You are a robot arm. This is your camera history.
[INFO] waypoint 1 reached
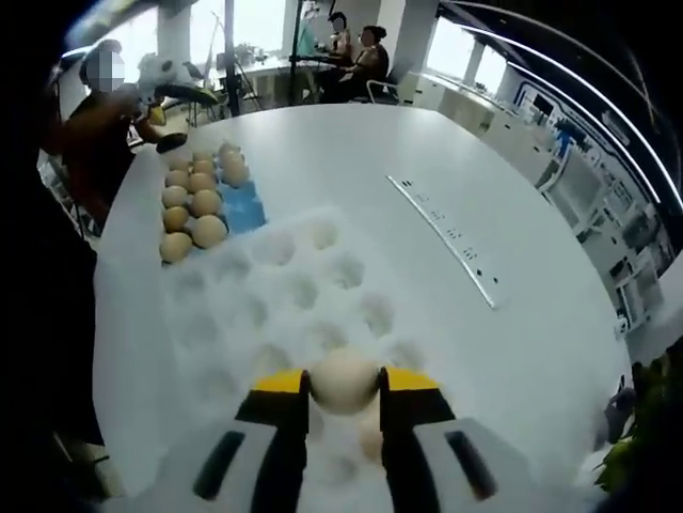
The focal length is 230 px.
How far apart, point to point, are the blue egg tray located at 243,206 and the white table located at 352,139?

0.321 metres

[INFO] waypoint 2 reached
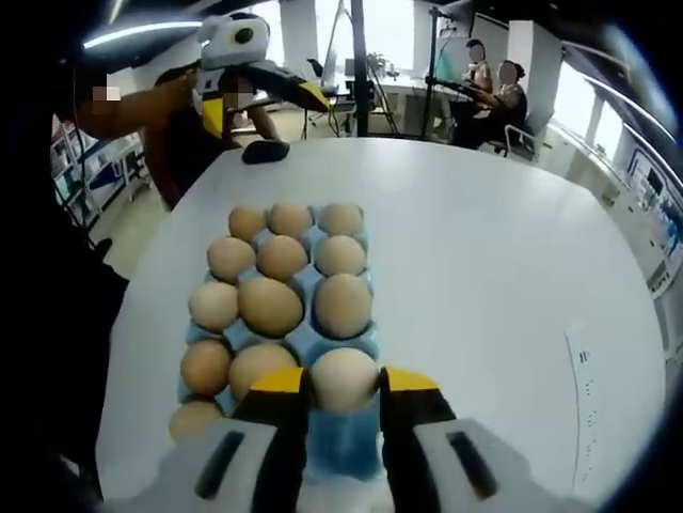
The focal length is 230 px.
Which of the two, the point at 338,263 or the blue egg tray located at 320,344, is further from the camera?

the point at 338,263

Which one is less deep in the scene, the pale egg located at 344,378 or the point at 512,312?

the pale egg located at 344,378

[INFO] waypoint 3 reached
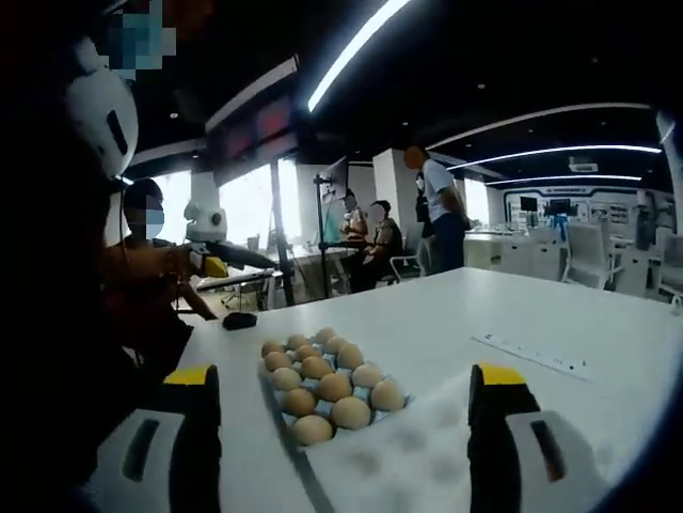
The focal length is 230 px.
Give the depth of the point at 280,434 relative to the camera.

0.204 metres

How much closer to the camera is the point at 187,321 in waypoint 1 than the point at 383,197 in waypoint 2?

0.123 metres

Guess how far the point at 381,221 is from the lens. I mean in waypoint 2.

0.265 metres

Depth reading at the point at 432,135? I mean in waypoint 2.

1.814 metres

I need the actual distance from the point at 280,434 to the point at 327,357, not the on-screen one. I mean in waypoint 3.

0.141 metres

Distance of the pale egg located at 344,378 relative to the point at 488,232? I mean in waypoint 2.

0.263 metres

